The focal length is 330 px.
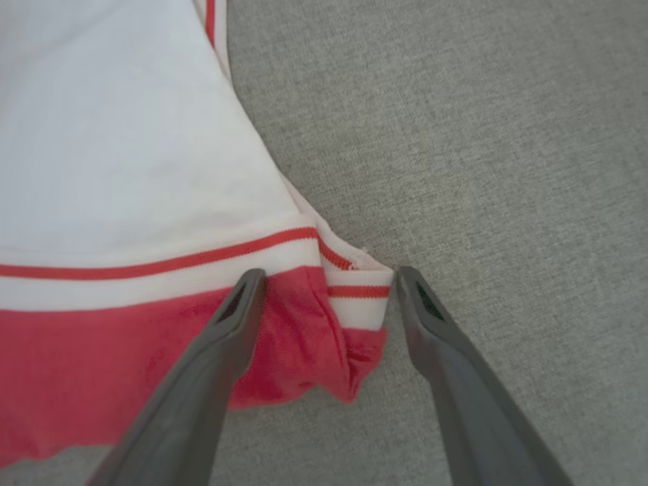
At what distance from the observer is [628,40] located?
0.12m

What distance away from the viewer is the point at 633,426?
0.293ft

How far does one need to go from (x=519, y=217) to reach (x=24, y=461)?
0.592ft

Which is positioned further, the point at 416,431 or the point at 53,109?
the point at 53,109

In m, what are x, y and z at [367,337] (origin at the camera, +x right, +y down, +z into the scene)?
(0.014, 0.030, 0.101)

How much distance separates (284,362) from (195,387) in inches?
1.48

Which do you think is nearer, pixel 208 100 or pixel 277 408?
pixel 277 408

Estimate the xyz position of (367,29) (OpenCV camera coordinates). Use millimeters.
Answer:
(16, -79, 125)

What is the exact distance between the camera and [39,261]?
0.11 meters

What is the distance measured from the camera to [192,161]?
0.12 m

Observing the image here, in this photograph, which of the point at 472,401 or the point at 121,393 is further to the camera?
the point at 121,393

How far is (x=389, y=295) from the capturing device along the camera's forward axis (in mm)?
103

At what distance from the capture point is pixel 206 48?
0.403 feet

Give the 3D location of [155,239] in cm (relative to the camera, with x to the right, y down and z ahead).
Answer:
(-5.6, -0.1, 11.2)

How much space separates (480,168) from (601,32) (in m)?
0.08

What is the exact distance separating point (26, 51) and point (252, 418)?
6.13 inches

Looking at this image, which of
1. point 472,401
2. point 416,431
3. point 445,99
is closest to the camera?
point 472,401

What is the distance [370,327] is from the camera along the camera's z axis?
0.334 feet

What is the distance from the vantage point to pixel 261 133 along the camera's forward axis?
117 millimetres

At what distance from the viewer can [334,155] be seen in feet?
0.37

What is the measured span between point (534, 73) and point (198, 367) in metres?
0.14

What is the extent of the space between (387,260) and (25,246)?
12.4 cm

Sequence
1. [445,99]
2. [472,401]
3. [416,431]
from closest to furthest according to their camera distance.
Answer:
1. [472,401]
2. [416,431]
3. [445,99]
